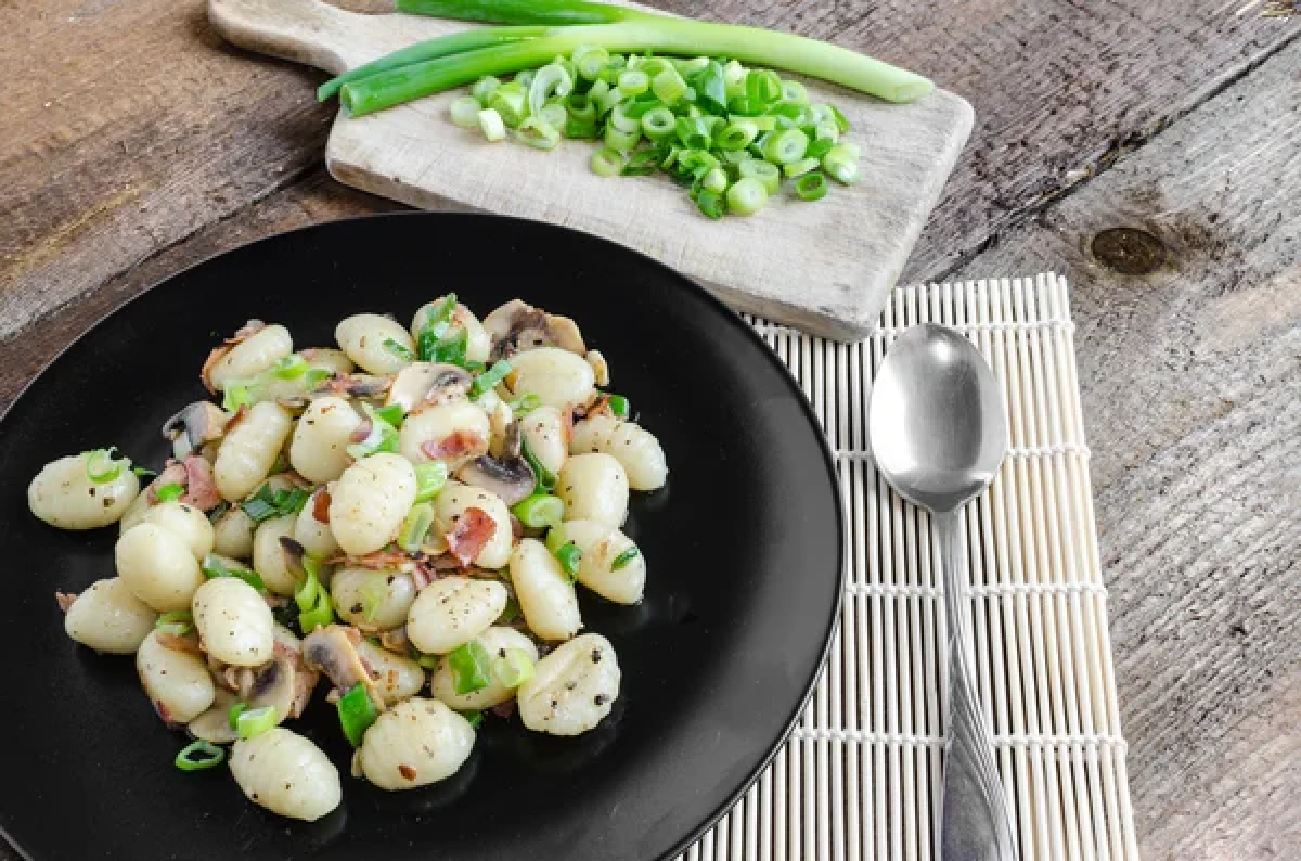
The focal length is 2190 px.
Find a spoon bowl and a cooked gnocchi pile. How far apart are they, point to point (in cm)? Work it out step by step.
Spoon bowl: pixel (937, 419), depth ≈ 67.1 cm
Cooked gnocchi pile: pixel (371, 547), depth ≈ 58.5 cm
Difference in the image plane ≈ 16.6 cm
Depth difference = 67.1 - 58.5 = 8.6 cm
Total distance = √(difference in the image plane² + depth difference²) = √(16.6² + 8.6²) = 18.7 cm
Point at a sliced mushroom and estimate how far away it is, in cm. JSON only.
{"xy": [530, 330], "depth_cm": 65.6}
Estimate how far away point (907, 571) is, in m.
0.653
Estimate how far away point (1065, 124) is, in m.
0.801
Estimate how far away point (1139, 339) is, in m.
0.726
